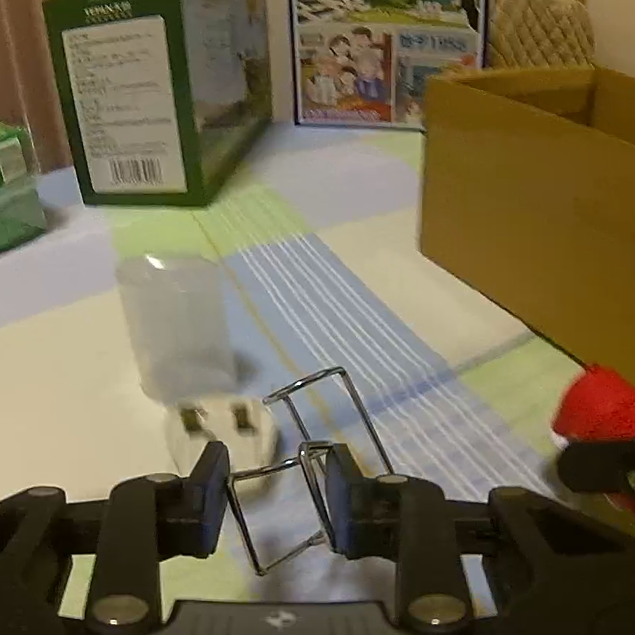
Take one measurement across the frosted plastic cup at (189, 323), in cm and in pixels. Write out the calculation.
True span ≈ 4.8 cm
Endpoints: (129, 334), (225, 318)
Span in the image = √((225 − 129)² + (334 − 318)²) = 97 px
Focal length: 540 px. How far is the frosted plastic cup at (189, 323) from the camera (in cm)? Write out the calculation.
Distance = focal length × true span / span in the image = 540 × 4.8 / 97 = 26.7 cm
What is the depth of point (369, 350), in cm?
30.4
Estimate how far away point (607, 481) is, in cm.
14.7
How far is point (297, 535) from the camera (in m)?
0.214
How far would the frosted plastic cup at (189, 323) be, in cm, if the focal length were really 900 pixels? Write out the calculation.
Distance = focal length × true span / span in the image = 900 × 4.8 / 97 = 44.5 cm
